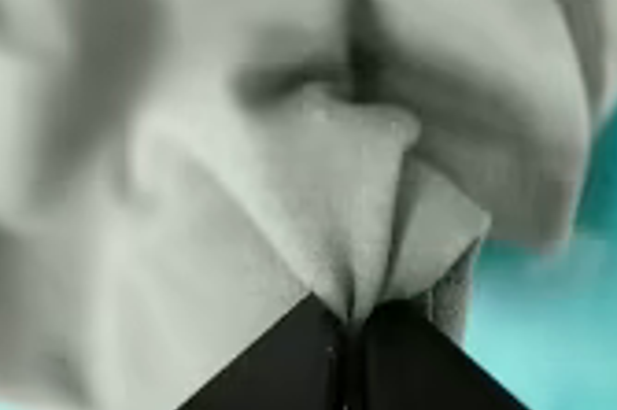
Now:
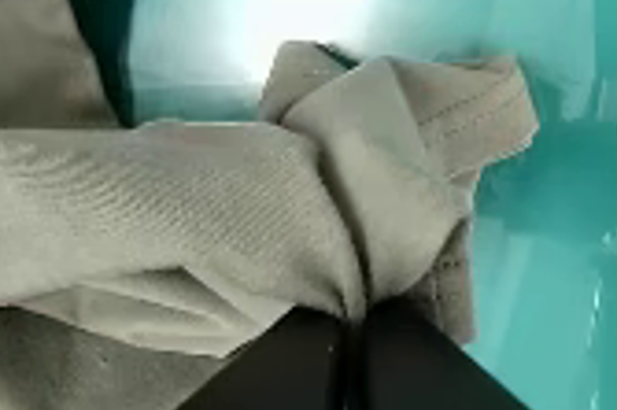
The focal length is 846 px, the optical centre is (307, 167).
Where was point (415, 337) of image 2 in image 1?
on the gripper
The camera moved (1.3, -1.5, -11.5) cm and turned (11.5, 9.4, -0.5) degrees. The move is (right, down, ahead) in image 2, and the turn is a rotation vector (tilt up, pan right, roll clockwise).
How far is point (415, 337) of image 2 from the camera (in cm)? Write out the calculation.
Match in image 1: it moves with the camera, so can't triangulate
Depth by eye ≈ 13.6 cm
